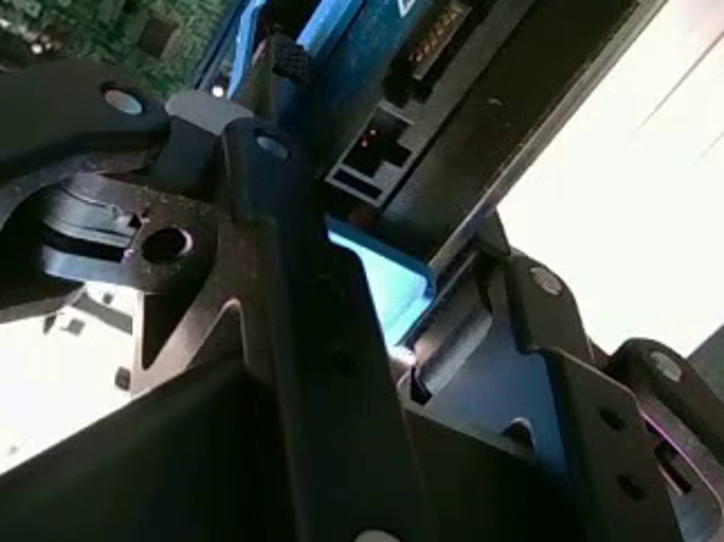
Operator: Need depth of pixel [264, 140] from the camera. Answer in centimetres. Reply in plain English.
Robot: Maybe 11.6 centimetres.
Operator: What's the distance to pixel [39, 491] from the camera position? Answer in centimetres. Reply in plain English.
Robot: Its depth is about 6.5 centimetres.
Operator: Can you tell how far pixel [363, 529] is from the camera? Answer in centimetres. Reply in plain English.
Robot: Depth: 6.9 centimetres.
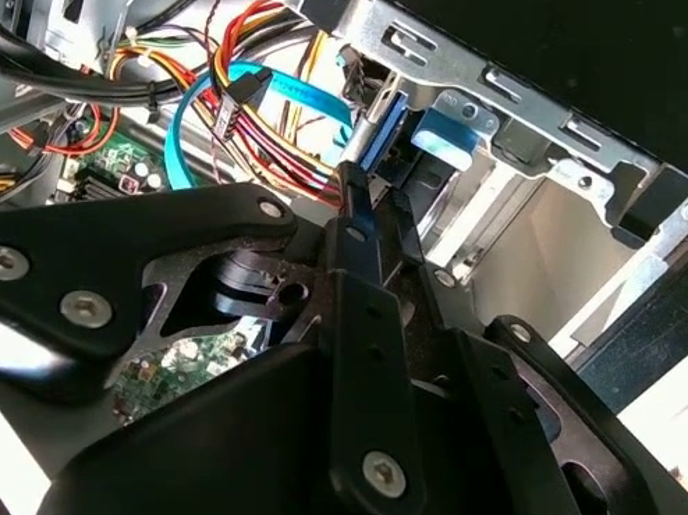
Operator: Need depth of pixel [55, 391] from the camera. Answer in centimetres. Reply in plain English.
Robot: Maybe 6.8 centimetres.
Operator: What's the distance to pixel [259, 384] from the camera position? Answer in centimetres. Reply in plain English.
Robot: Its depth is about 7.8 centimetres.
Operator: Can you tell how far pixel [436, 280] is from the camera? Answer in centimetres. Reply in plain English.
Robot: Depth: 12.7 centimetres.
